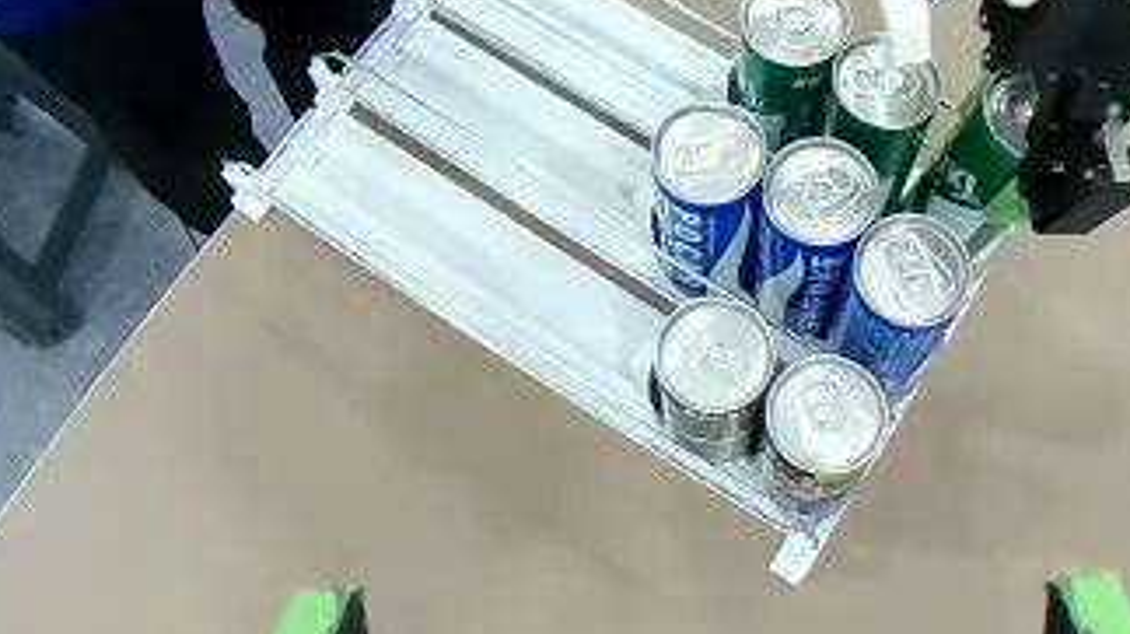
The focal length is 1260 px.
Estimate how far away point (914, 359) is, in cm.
57.7
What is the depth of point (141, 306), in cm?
160.2
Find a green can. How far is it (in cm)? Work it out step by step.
Pixel: (795, 12)
Edges: (741, 52), (830, 70)
Apparent size = sqrt((830 - 741)^2 + (70 - 52)^2) = 91 px
Physical size: about 4.2 cm
Distance from the camera = focal length * physical size / apparent size = 1260 * 4.2 / 91 = 58.2 cm
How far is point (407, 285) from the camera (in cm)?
67.2
